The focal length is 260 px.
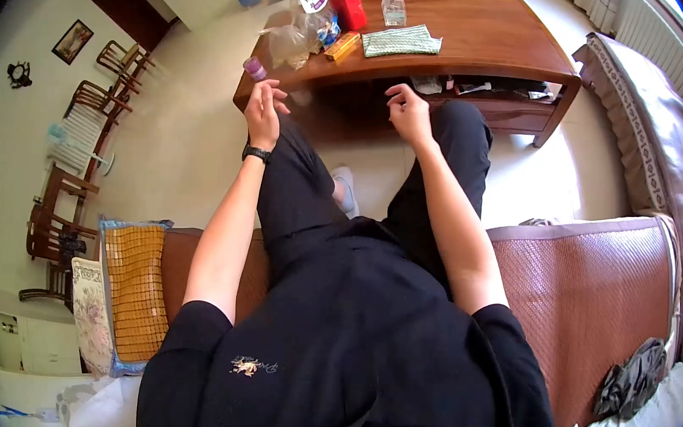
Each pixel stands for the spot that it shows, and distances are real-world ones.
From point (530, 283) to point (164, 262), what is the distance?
1150 mm

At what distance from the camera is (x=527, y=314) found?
46.7cm

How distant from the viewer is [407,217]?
0.527 m

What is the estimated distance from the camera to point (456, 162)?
46.1 centimetres

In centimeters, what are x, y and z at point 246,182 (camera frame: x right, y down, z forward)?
(-16.8, -5.6, 43.9)

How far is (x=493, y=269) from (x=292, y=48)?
32.17 inches

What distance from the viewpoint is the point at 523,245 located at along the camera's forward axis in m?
0.531

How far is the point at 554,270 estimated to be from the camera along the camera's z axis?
488mm

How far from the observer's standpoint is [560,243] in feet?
1.644

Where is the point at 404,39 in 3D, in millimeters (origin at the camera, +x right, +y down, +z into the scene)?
(202, -562, 682)

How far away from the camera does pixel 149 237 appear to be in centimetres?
77.7

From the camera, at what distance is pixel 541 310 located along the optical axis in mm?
463

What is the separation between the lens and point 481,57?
615mm

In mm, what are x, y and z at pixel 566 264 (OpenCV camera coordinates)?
(581, 127, 471)

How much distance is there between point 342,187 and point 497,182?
673mm
